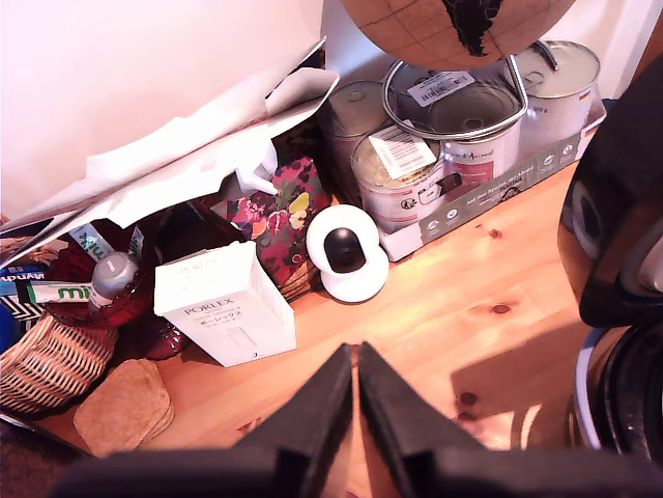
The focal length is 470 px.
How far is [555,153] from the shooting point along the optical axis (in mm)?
546

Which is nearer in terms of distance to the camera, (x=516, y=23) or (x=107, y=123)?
(x=516, y=23)

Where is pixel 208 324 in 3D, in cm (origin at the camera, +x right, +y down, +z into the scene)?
(-12.2, 7.5, 45.6)

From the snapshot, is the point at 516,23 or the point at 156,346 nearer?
the point at 516,23

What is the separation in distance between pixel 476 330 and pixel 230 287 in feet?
0.866

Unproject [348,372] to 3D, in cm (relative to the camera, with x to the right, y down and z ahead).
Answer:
(0.3, 3.0, 11.2)

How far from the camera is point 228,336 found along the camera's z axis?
48.5 cm

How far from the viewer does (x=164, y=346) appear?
0.578 metres

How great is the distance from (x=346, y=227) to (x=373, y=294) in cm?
9.7

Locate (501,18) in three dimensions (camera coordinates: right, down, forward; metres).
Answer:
(0.121, -0.166, 0.341)

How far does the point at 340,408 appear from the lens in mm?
100

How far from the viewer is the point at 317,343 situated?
540 millimetres

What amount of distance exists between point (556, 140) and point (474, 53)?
0.215 metres

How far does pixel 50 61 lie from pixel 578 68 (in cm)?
54.2

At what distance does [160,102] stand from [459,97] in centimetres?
33.9

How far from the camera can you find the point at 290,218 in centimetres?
52.1

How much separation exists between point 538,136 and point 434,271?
18.9 cm

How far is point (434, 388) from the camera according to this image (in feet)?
1.572

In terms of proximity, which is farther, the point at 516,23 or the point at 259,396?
the point at 259,396

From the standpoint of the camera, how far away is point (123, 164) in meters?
0.401

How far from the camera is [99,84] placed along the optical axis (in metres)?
0.497
